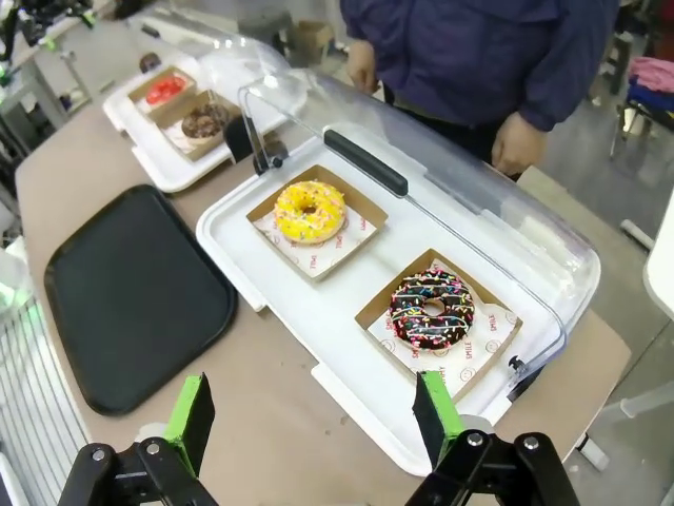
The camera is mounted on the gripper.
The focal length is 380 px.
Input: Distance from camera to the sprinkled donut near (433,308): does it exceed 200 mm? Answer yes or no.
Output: Yes
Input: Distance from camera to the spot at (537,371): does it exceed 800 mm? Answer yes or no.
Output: No
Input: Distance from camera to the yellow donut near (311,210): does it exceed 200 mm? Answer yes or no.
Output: Yes
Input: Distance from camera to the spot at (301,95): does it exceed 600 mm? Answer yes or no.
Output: No
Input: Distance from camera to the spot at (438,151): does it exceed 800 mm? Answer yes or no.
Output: No
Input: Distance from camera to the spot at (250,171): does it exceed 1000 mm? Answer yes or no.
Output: No
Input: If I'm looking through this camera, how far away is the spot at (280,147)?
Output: About 533 mm
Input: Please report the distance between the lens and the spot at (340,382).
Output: About 385 mm
